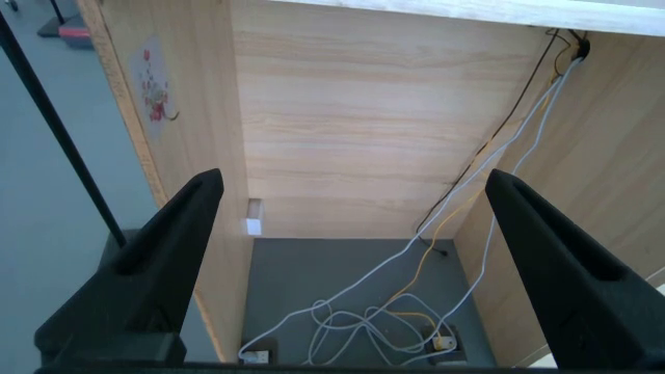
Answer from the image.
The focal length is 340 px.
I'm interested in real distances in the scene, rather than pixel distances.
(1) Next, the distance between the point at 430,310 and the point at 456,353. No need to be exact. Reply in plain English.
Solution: I'd say 6 inches.
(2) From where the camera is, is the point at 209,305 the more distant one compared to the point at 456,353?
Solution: Nope.
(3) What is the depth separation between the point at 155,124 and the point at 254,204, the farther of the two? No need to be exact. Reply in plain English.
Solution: My estimate is 28 inches.
